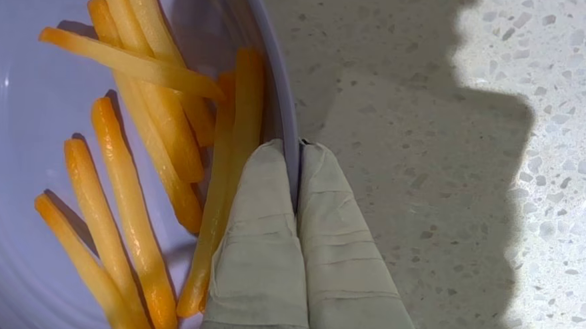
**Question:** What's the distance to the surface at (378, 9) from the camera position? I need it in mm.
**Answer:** approx. 157 millimetres

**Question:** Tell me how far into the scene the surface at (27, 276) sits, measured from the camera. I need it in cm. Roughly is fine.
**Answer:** approx. 19 centimetres

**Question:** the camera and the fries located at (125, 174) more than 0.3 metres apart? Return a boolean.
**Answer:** false

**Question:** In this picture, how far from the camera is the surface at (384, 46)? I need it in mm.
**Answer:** approx. 160 millimetres

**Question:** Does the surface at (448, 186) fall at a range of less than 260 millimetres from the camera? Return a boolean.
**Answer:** true

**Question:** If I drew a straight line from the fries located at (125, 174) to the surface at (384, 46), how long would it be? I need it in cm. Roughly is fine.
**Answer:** approx. 11 centimetres

